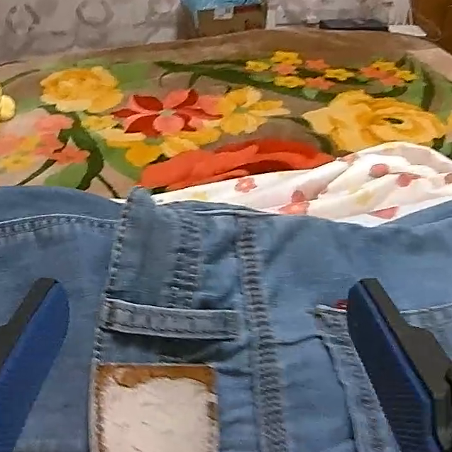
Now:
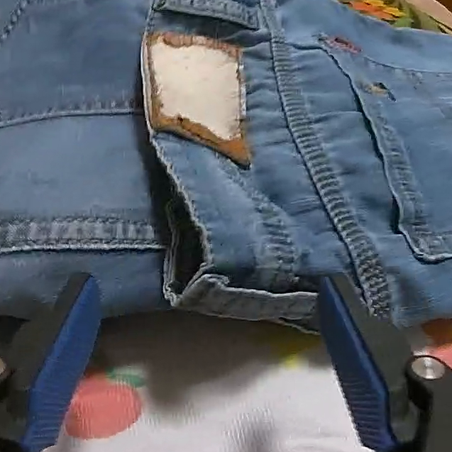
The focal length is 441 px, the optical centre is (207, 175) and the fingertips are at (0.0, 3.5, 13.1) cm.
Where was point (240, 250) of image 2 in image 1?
out of view
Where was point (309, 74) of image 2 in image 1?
[298, 394]
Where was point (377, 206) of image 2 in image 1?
out of view
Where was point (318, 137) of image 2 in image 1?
out of view
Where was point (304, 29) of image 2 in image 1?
[300, 298]
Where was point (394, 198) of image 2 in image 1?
out of view
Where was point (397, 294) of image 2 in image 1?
out of view
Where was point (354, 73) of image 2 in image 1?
[351, 381]
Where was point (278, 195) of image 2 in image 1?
out of view
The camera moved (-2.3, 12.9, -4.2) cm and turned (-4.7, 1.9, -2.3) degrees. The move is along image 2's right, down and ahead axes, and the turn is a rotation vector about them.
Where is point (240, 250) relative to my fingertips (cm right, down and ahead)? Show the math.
Same point in image 1: out of view, so can't triangulate
Estimated depth ≈ 13.2 cm
Right of the camera = (x - centre x) · depth / focal length = (240 - 207) · 13.2 / 441 = 1.0 cm
Down from the camera = (y - centre y) · depth / focal length = (250 - 175) · 13.2 / 441 = 2.2 cm
From the fingertips = (right, down, depth) - fingertips = (1.0, 2.2, 13.2) - (0.0, 3.5, 13.1) = (1.0, -1.3, 0.1) cm
Would closing now pinch that exact spot? maybe
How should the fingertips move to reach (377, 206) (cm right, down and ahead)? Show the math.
Same point in image 1: out of view, so can't triangulate
Estimated depth ≈ 17.2 cm
Right of the camera ≈ 7.0 cm
Down from the camera ≈ 1.3 cm
From the fingertips = (right, down, depth) - fingertips = (7.0, 1.3, 17.2) - (0.0, 3.5, 13.1) = (7.0, -2.2, 4.1) cm
Would closing now pinch that exact spot? no
